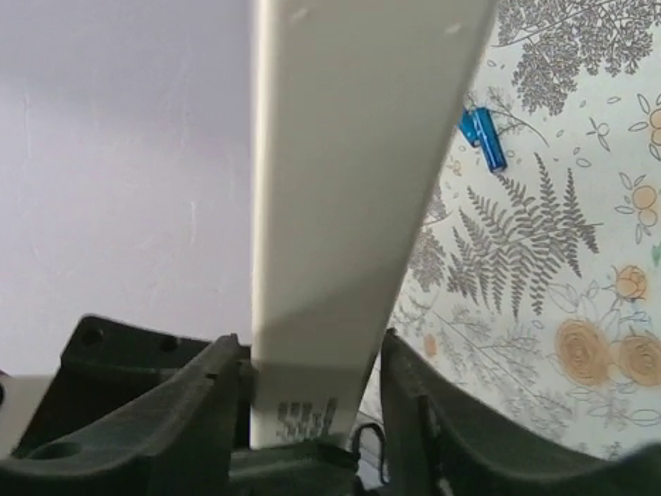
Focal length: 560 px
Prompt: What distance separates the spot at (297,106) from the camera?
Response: 7.8 cm.

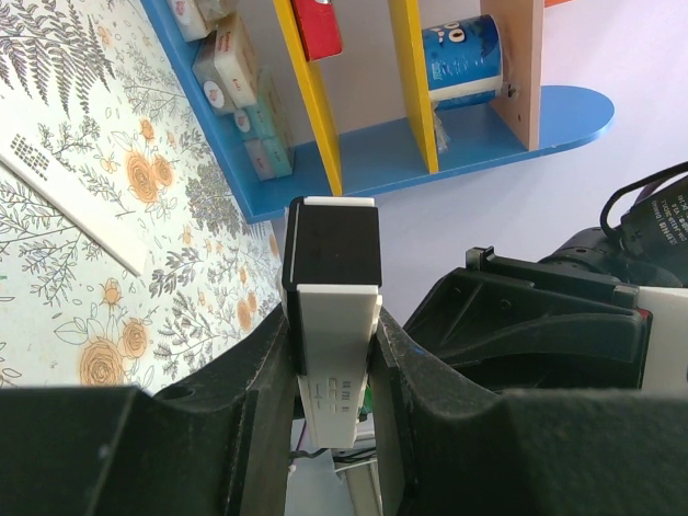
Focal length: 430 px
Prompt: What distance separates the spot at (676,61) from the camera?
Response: 67.5 cm.

